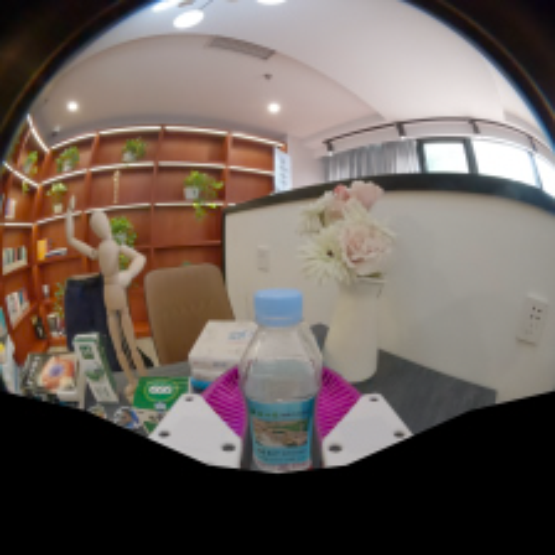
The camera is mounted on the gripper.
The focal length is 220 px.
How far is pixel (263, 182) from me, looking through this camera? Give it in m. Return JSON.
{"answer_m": 2.48}
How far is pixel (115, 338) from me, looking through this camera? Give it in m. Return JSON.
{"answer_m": 0.25}
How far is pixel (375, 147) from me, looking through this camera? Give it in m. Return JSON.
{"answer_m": 2.02}
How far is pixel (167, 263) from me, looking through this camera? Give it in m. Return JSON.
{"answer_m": 2.05}
